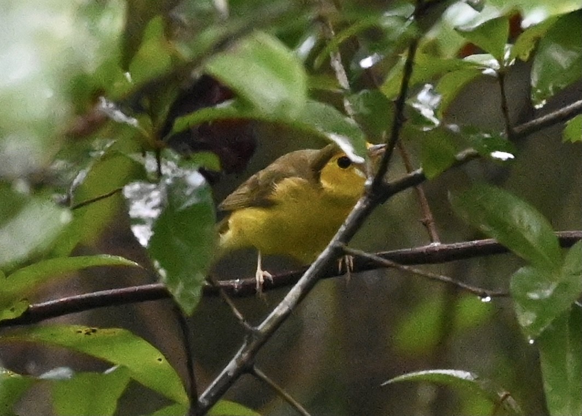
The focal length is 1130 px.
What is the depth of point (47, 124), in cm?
37.8
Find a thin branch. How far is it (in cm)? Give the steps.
Pixel: (314, 268)
Edge pixels: (203, 411), (416, 41)
Apparent size = √((416 - 203)² + (411 - 41)²) = 427 px
True size ≈ 25.2 cm
Depth = focal length · true size / apparent size = 1130 · 25.2 / 427 = 66.7 cm
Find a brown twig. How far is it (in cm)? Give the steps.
Pixel: (426, 274)
Edge pixels: (343, 249), (507, 295)
Apparent size = √((507 - 343)² + (295 - 249)²) = 170 px
True size ≈ 10.5 cm
Depth = focal length · true size / apparent size = 1130 · 10.5 / 170 = 69.8 cm
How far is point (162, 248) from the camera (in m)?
0.538
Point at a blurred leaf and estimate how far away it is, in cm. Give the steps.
Pixel: (304, 122)
Edge pixels: (178, 117), (362, 132)
Apparent size = √((362 - 178)² + (132 - 117)²) = 185 px
True size ≈ 8.7 cm
Depth = focal length · true size / apparent size = 1130 · 8.7 / 185 = 53.1 cm
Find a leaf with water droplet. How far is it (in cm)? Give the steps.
Pixel: (176, 229)
Edge pixels: (166, 159), (191, 312)
Apparent size = √((191 - 166)² + (312 - 159)²) = 155 px
True size ≈ 7.4 cm
Depth = focal length · true size / apparent size = 1130 · 7.4 / 155 = 53.9 cm
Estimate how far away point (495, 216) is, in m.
0.639
